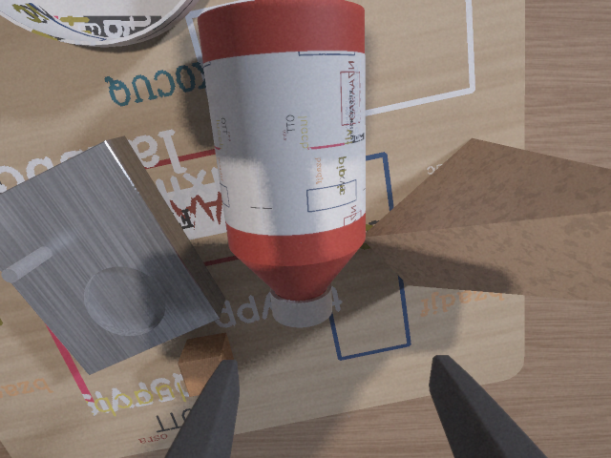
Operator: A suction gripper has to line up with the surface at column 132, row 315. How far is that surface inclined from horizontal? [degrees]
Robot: 0 deg
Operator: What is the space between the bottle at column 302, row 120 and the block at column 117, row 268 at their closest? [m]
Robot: 0.030 m
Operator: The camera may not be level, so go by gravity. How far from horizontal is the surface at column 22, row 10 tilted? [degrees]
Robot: 80 deg
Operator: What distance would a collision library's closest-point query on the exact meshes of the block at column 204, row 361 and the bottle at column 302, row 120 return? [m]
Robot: 0.044 m
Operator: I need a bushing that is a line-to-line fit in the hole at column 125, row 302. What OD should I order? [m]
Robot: 0.041 m
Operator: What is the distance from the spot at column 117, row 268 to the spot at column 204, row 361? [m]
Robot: 0.067 m
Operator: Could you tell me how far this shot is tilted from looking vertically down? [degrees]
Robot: 20 deg
